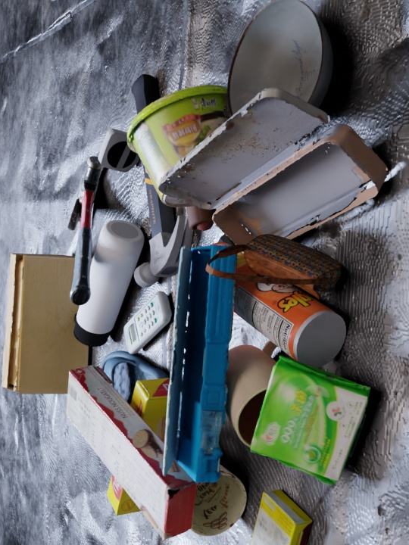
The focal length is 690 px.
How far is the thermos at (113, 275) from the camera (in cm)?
113.5
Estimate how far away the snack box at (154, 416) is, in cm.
94.1
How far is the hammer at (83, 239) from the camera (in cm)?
112.1
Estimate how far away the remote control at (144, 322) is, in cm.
104.2
